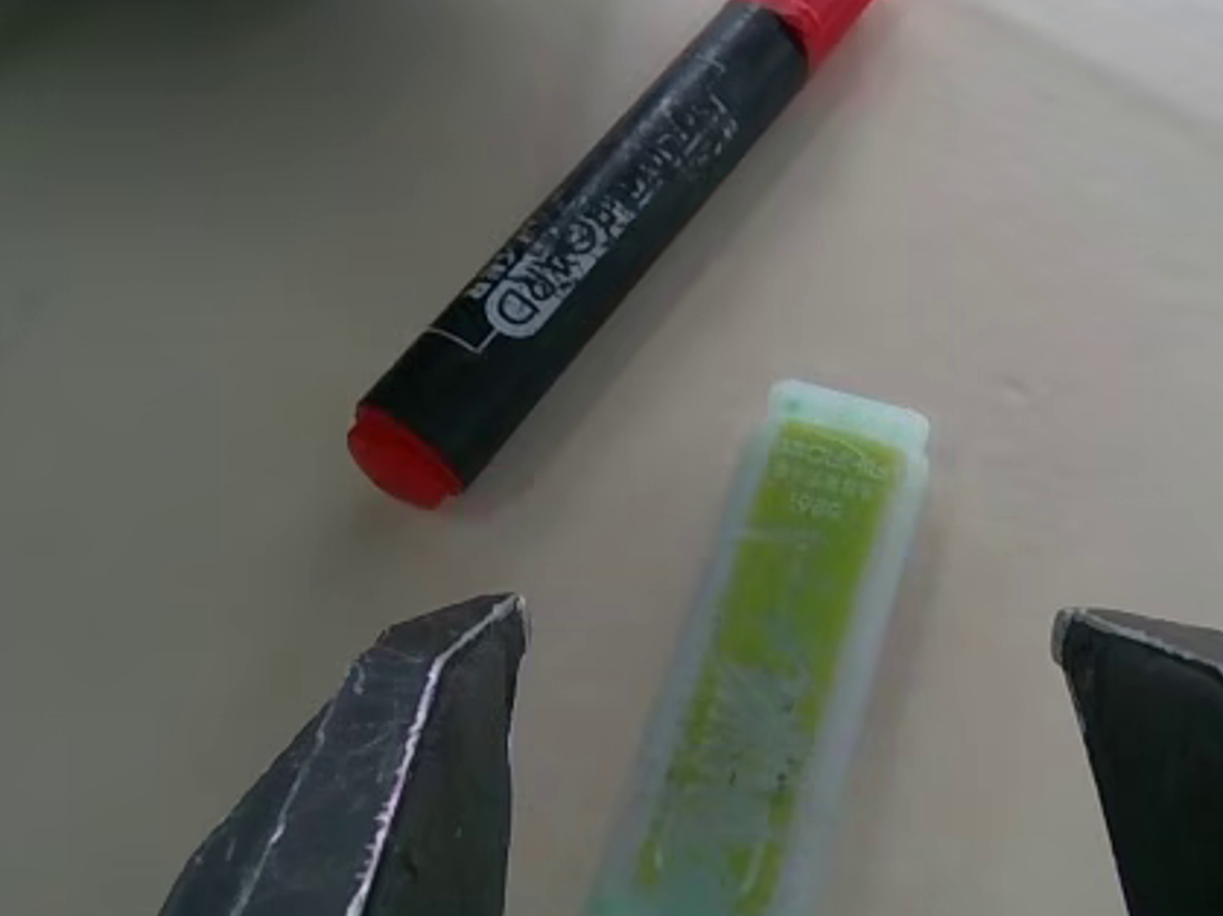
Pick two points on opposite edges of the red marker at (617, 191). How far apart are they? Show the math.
Real span ~ 1.7 cm
Edge pixels: (584, 161), (671, 239)
Span in pixels = sqrt((671 - 584)**2 + (239 - 161)**2) = 117 px
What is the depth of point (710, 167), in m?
0.173
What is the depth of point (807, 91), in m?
0.184
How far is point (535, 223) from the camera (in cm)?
16.2
